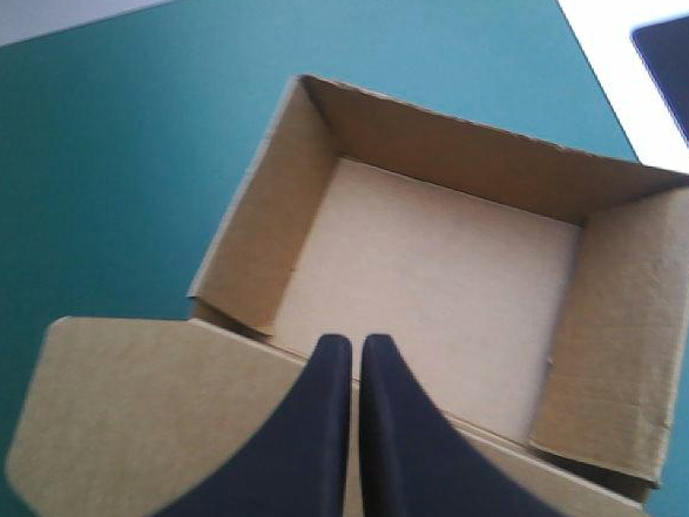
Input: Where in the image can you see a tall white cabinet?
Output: No tall white cabinet in view, so I can't say.
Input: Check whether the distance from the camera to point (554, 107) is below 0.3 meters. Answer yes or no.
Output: no
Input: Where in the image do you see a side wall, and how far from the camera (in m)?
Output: (614, 322), 0.372 meters
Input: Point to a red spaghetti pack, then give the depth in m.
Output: I can't answer that: there isn't a red spaghetti pack in the photo.
